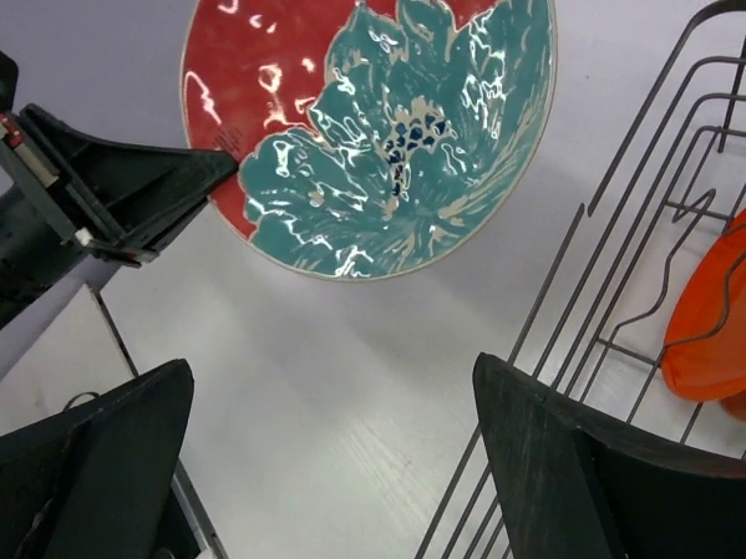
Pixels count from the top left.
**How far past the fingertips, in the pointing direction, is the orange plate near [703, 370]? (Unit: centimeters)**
approx. 5.9 centimeters

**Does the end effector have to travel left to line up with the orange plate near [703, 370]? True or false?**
false

